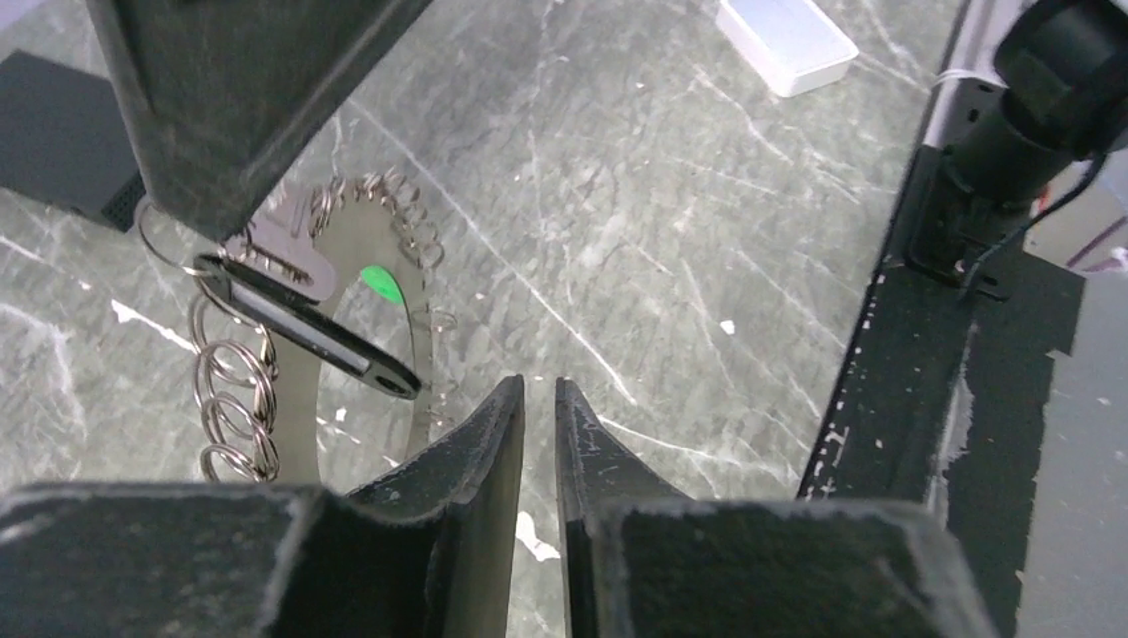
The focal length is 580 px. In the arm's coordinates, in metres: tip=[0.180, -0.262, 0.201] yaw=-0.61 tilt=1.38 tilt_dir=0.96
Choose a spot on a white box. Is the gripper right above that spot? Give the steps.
White box: pixel (793, 45)
Where the gripper would land: (544, 516)
Offset right in the picture ~ 0.188 m
Offset up in the picture ~ 0.356 m
Picture right, in the arm's axes = (cos(yaw), sin(yaw)) = (cos(-0.61), sin(-0.61)) = (0.820, -0.573)
Picture up, in the arm's axes = (-sin(yaw), cos(yaw)) = (0.573, 0.820)
Move = offset right * picture right + offset up * picture up = 0.188 * (0.820, -0.573) + 0.356 * (0.573, 0.820) = (0.358, 0.184) m
Goal = tip + move = (0.180, -0.262) + (0.358, 0.184) = (0.538, -0.078) m
Length of the move = sqrt(0.358**2 + 0.184**2) = 0.403 m
Lined up (within 0.02 m)? 0.403 >= 0.02, so no
